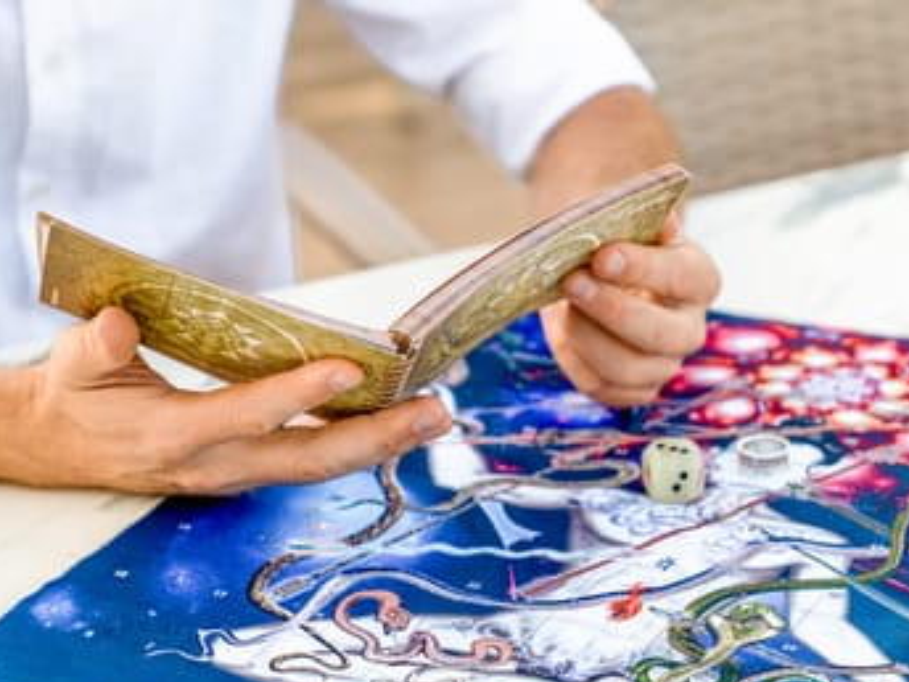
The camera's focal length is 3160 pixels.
Question: how far away is the open book at pixel (307,334) from point (307,445)
Answer in m. Number only.
Answer: 0.07

Question: If I drew a straight line from point (3,59) to point (310,598), how long would it be in m? Number only.
Answer: 0.47

Question: Estimate how far from the lens point (310,598) is. Answer in m. Number only.
Answer: 1.21

Question: How far does the open book at pixel (307,334) lie from the point of view of this shot in m? Number only.
Answer: 1.22

Question: How far does point (873,524) lie from the point of view of this shot in m? Number only.
Answer: 1.25

Question: Are the camera and point (3,59) separated by more than 0.8 meters?
Answer: Yes

Question: What's the depth of point (307,445) in this frame in m? Number only.
Answer: 1.27

